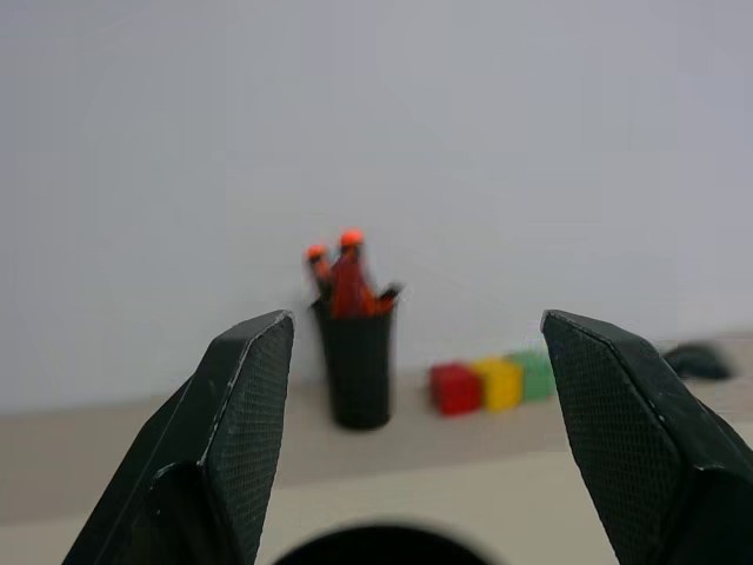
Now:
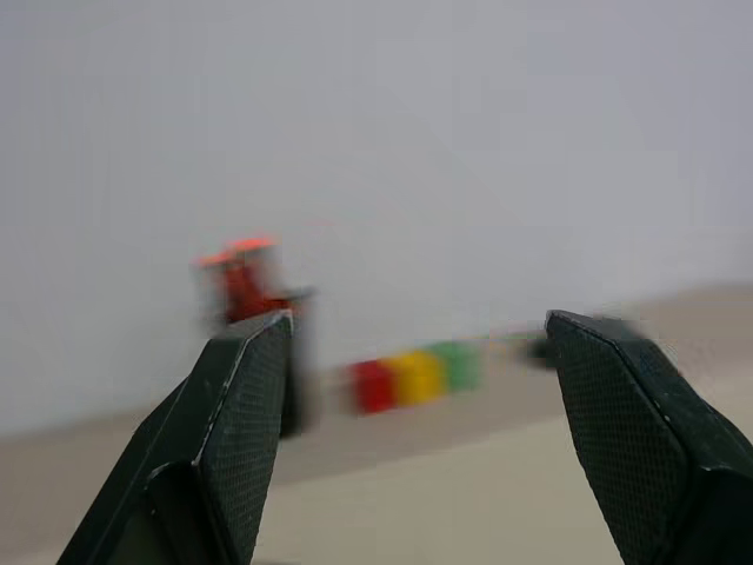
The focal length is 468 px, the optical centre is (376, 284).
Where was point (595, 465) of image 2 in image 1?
on the gripper
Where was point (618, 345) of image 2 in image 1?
on the gripper
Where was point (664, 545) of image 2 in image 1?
on the gripper
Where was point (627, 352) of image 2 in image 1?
on the gripper
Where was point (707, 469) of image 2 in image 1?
on the gripper
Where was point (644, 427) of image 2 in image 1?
on the gripper
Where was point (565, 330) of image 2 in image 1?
on the gripper
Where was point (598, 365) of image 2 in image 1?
on the gripper
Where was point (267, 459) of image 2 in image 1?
on the gripper
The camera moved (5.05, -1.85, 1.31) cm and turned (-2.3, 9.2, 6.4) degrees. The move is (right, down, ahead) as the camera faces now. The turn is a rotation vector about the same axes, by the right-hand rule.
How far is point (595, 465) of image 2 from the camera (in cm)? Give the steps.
Match in image 1: it moves with the camera, so can't triangulate
Depth ≈ 8.2 cm
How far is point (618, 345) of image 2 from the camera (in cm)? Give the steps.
Match in image 1: it moves with the camera, so can't triangulate
Depth ≈ 7.6 cm
